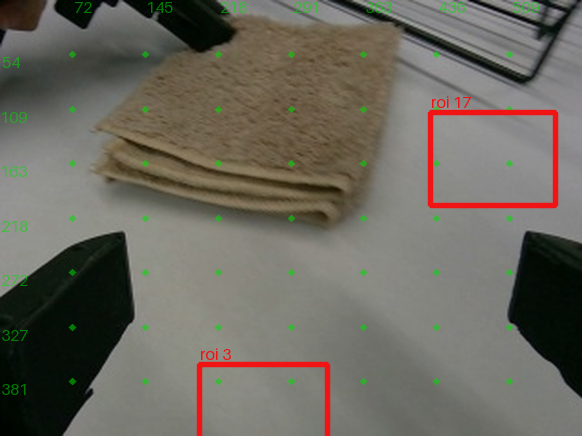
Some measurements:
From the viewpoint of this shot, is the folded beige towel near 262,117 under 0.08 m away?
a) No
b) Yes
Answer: a
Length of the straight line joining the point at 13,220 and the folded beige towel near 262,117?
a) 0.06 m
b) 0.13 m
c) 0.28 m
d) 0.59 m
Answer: b
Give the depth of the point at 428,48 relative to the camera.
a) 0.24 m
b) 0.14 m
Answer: a
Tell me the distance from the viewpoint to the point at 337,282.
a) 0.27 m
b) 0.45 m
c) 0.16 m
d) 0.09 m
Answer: c
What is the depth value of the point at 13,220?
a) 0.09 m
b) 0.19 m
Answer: b
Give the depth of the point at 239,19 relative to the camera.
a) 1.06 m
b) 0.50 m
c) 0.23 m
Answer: c
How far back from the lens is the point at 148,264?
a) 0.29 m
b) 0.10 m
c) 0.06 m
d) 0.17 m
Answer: d
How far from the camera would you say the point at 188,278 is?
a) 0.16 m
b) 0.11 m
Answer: a
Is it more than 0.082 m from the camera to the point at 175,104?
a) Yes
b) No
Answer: a
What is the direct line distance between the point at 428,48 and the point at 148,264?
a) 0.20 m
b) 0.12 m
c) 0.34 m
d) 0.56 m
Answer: a
